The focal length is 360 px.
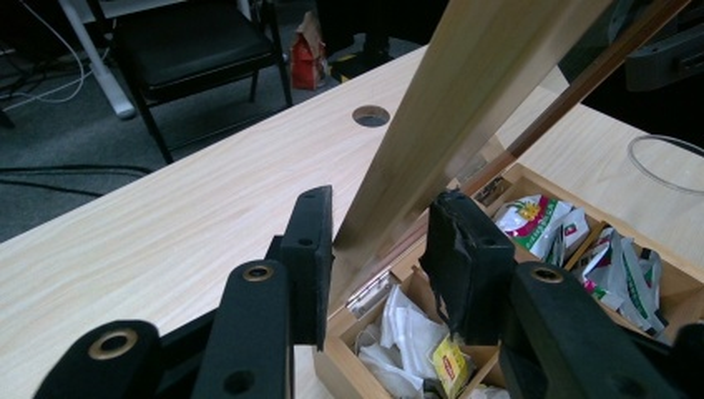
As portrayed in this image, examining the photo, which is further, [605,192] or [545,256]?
[605,192]

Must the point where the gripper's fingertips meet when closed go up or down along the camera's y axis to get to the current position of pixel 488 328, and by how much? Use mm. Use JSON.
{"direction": "down", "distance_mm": 21}

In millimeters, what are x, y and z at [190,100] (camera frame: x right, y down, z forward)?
(-702, -430, 1557)

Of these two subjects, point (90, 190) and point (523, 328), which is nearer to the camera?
point (523, 328)

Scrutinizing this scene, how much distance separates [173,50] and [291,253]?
1128 mm

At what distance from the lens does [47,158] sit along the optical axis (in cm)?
129.6

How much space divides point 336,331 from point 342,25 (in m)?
1.560

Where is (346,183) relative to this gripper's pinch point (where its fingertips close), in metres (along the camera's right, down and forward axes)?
(-0.016, -0.025, 0.280)

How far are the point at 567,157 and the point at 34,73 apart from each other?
7.163ft

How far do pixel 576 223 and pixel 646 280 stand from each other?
5.6cm

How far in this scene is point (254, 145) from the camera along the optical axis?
43.2cm

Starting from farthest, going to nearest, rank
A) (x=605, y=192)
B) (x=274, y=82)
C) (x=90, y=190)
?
(x=274, y=82), (x=90, y=190), (x=605, y=192)

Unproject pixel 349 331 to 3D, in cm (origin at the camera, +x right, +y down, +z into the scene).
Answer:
(-0.1, 7.8, 21.3)

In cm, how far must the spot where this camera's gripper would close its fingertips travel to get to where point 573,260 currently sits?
19.5

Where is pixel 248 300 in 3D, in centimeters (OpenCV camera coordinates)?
(-1.8, 1.8, 6.3)

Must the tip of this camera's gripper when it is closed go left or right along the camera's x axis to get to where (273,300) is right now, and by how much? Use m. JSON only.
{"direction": "left", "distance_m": 0.023}

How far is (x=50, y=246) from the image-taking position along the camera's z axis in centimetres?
33.0

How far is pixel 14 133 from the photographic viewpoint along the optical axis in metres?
1.381

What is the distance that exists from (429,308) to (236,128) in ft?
4.445

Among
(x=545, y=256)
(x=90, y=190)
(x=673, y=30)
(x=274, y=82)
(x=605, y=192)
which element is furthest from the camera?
(x=274, y=82)

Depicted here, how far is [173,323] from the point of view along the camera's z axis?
0.285 meters

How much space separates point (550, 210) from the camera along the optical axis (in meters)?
0.288

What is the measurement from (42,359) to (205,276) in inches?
4.84

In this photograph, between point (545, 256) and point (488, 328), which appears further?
point (545, 256)

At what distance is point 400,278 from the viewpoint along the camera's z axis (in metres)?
0.234

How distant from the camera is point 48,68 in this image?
1690 millimetres

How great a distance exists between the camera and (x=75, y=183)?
1.223 meters
